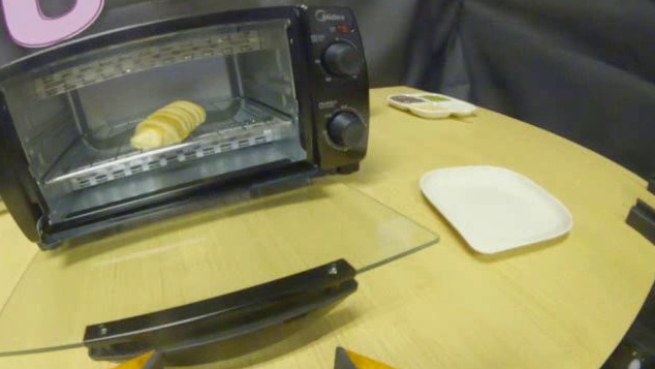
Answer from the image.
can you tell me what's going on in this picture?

a black toaster oven sits open on a light wood table with a pale, ridged bread-like item inside, and there's an empty white plate and a divided white dish off to the right.

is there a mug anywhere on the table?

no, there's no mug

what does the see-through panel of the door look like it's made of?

clear glass

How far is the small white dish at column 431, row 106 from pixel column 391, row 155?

9.9 inches

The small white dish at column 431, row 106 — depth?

23.9 inches

